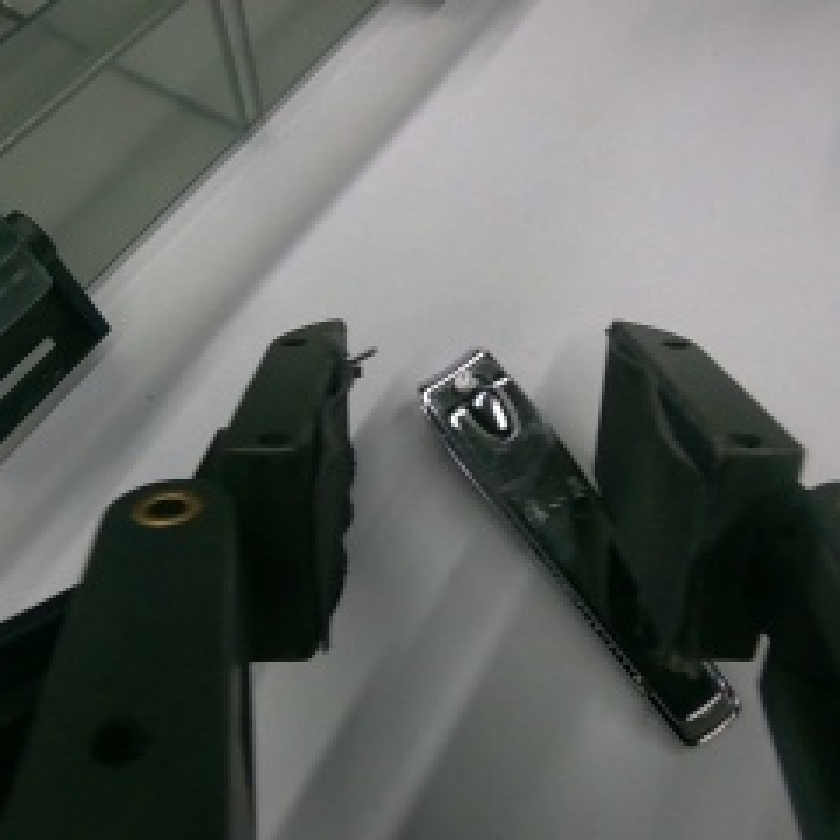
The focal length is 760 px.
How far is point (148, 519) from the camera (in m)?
0.062
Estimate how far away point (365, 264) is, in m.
0.124
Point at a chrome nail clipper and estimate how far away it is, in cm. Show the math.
Location: (572, 526)
Edges: (446, 368), (717, 729)
Size in pixels = √((717 - 446)² + (729 - 368)²) = 451 px
Real size ≈ 5.8 cm
Depth = focal length × real size / size in pixels = 760 × 5.8 / 451 = 9.8 cm
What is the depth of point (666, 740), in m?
0.092
